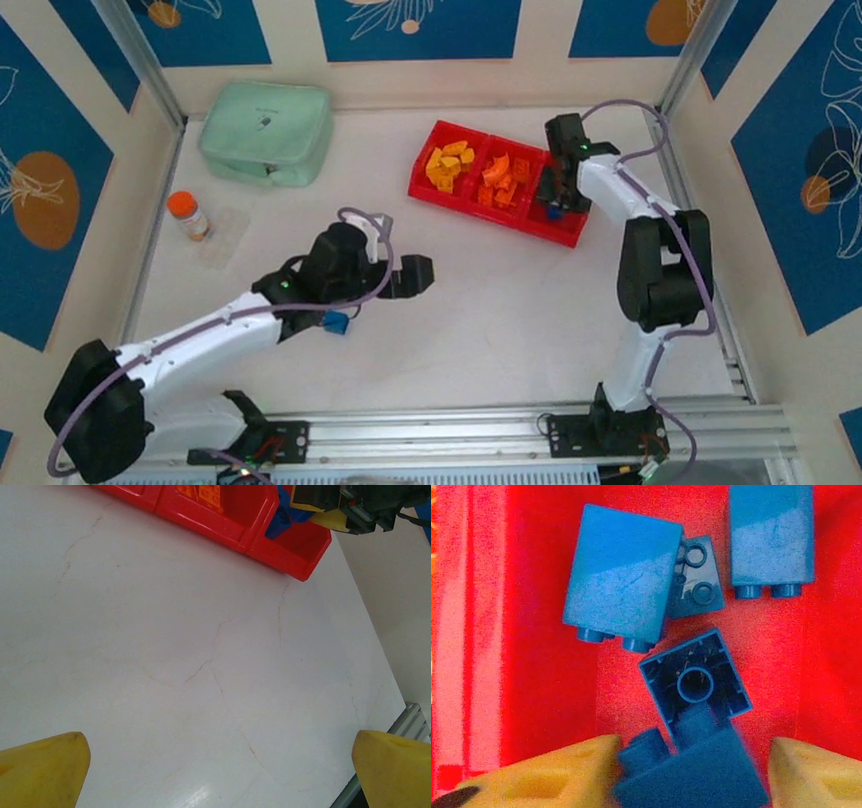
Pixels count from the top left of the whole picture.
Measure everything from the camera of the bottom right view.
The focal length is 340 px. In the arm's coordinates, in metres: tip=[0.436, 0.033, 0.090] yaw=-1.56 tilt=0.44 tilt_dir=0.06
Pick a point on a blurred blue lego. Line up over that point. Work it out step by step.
Blurred blue lego: at (690, 788)
Going straight down, the gripper lands at: (697, 753)
Error right in the image ≈ -0.001 m
Error up in the image ≈ -0.002 m
Image right, in the arm's axes = (cos(yaw), sin(yaw)) = (cos(-1.56), sin(-1.56)) = (0.011, -1.000)
Image up, in the arm's axes = (-sin(yaw), cos(yaw)) = (1.000, 0.011)
Move = error right × image right + error up × image up = -0.001 × (0.011, -1.000) + (-0.002) × (1.000, 0.011) = (-0.002, 0.001) m
New position = tip + move = (0.436, 0.033) + (-0.002, 0.001) = (0.434, 0.034) m
Distance to move = √((-0.002)² + 0.001²) = 0.002 m
Lined up before the move (within 0.02 m)? 0.002 < 0.02, so yes
